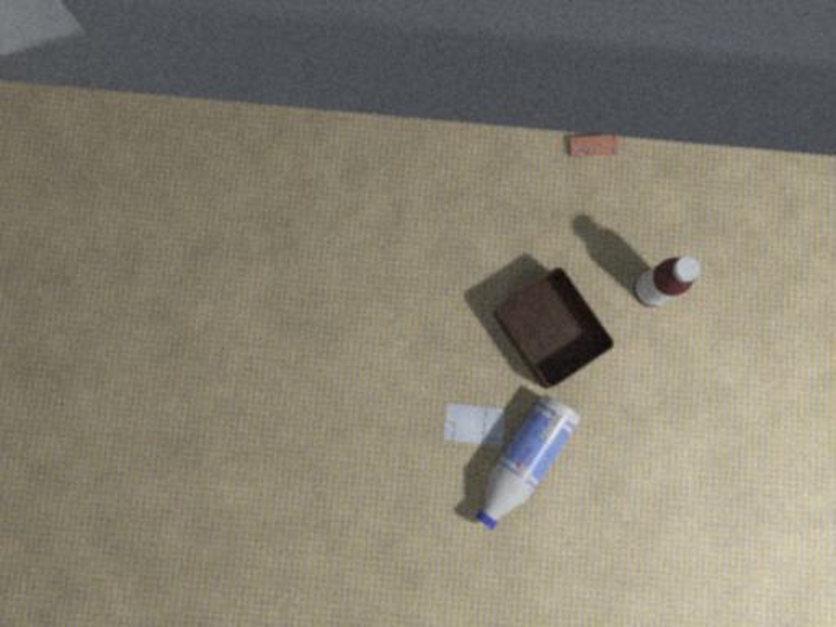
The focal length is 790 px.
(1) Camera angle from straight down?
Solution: about 8°
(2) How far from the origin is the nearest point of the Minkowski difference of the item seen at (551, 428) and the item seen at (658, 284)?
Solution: about 20 centimeters
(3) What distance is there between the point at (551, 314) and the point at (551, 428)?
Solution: about 18 centimeters
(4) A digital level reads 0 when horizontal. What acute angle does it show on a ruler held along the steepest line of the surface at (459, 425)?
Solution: about 0°
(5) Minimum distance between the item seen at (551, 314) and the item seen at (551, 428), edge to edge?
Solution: about 1 centimeter
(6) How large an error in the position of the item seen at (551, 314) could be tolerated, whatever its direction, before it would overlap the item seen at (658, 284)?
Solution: about 8 centimeters
